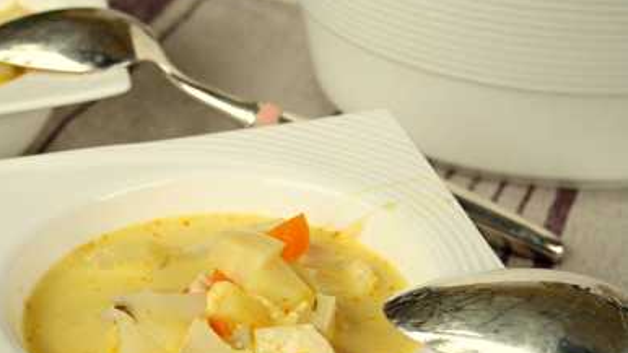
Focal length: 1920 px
Q: How far does the diced potato at (x=259, y=267) extend at its longest?
A: 15.0 cm
B: 7.4 cm
C: 3.6 cm
A: C
Q: Could you estimate how far the diced potato at (x=259, y=267) is from the camera?
A: 43.3 cm
B: 92.5 cm
C: 29.7 cm
D: 63.3 cm
A: D
Q: How far into the scene is the creamy yellow soup at (x=176, y=270), counting from the camera?
A: 67.2 cm
B: 18.9 cm
C: 126.6 cm
D: 35.7 cm
A: A
